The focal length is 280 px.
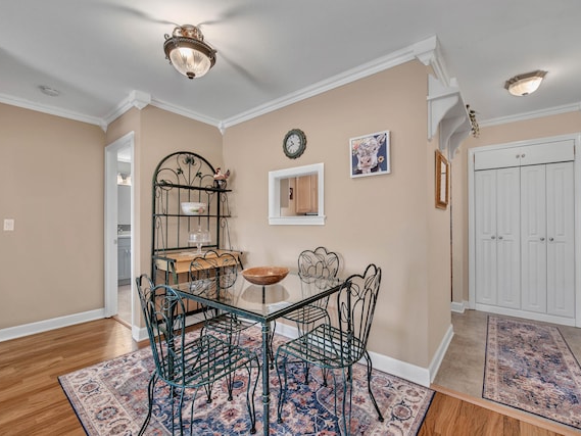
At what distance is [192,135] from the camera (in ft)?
11.0

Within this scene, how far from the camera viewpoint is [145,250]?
2.93 metres

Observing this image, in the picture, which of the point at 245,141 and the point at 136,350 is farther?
the point at 245,141

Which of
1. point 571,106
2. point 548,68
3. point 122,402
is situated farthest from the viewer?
point 571,106

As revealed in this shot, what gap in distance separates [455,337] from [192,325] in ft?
9.30

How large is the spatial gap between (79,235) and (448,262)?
4.23 meters

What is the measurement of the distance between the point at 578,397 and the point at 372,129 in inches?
94.2

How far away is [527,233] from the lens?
10.9 ft

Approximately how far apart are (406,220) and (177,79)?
2392mm

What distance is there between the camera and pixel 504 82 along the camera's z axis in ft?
8.37

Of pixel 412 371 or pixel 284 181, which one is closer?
pixel 412 371

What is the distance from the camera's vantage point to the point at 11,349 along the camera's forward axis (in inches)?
106

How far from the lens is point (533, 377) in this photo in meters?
2.09

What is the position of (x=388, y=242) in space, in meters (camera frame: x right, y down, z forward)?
(0.79, 0.20, 2.20)

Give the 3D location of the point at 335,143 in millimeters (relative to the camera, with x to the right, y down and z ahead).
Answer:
(415, -684, 2524)

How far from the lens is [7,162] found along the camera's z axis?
295cm

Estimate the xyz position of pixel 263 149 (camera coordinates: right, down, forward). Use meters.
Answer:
(-0.30, -0.78, 3.16)

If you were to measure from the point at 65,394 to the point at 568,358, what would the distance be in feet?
13.1

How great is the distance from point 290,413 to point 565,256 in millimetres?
3533

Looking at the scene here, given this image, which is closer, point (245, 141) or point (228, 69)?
point (228, 69)

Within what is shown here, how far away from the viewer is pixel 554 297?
10.4ft

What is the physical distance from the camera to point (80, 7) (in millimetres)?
1715

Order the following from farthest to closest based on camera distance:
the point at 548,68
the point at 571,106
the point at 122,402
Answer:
the point at 571,106 > the point at 548,68 > the point at 122,402
